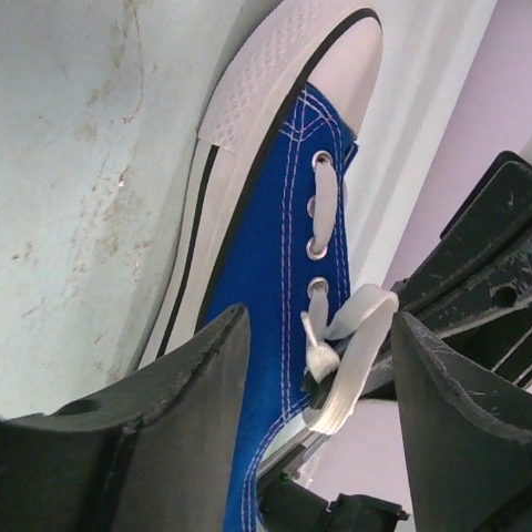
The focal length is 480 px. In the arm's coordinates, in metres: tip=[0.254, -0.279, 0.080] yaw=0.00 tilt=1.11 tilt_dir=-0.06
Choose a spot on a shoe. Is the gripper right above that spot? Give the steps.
Shoe: at (262, 252)
Going straight down, the gripper lands at: (130, 241)
Gap right in the image ≈ 0.023 m
Gap up in the image ≈ -0.009 m
Image right, in the arm's axes = (cos(yaw), sin(yaw)) = (cos(0.00), sin(0.00)) = (1.000, 0.000)
Image up, in the arm's axes = (-sin(yaw), cos(yaw)) = (0.000, 1.000)
Move = gap right × image right + gap up × image up = 0.023 × (1.000, 0.000) + (-0.009) × (0.000, 1.000) = (0.023, -0.009) m
Goal = tip + move = (0.254, -0.279) + (0.023, -0.009) = (0.277, -0.288) m
Length of the move = √(0.023² + (-0.009)²) = 0.025 m
Lined up (within 0.02 m)? 0.025 ≥ 0.02, so no
